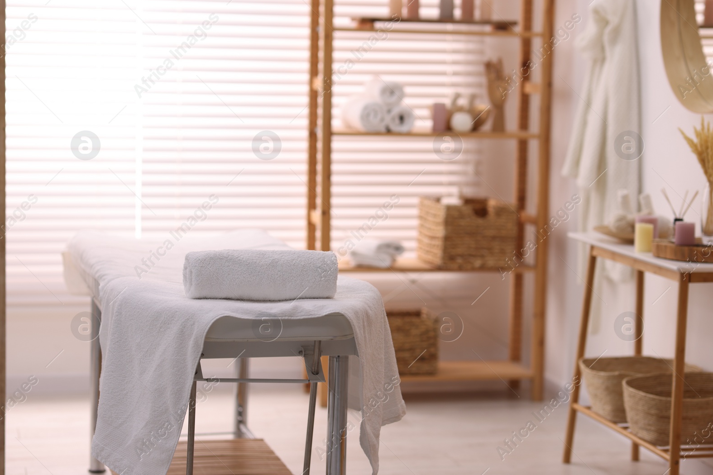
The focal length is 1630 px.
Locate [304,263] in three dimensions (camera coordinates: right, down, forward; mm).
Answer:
(-100, 51, 3144)

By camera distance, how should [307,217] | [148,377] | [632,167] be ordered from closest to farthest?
[148,377], [632,167], [307,217]

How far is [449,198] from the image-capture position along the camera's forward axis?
7294 millimetres

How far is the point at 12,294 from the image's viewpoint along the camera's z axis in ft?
21.2

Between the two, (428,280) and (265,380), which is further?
(428,280)

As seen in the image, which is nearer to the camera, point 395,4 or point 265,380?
point 265,380

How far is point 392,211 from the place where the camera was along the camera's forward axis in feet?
23.1

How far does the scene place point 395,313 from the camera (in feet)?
21.0

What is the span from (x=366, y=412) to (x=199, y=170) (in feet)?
12.2

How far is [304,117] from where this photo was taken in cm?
690

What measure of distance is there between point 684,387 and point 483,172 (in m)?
2.67

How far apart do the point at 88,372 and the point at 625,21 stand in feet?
8.50

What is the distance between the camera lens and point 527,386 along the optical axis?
712 cm

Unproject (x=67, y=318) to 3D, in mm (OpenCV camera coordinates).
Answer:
(-1168, 328, 6578)

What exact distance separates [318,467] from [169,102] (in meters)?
2.07

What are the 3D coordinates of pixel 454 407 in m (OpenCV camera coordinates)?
(0.39, 0.68, 6.51)

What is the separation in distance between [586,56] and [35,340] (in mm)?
2473

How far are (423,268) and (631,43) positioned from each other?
51.3 inches

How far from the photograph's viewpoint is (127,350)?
306 centimetres

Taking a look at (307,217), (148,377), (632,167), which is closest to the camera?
(148,377)

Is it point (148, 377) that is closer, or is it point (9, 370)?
point (148, 377)

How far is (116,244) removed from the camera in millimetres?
4245

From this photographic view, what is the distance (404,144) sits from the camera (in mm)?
7064
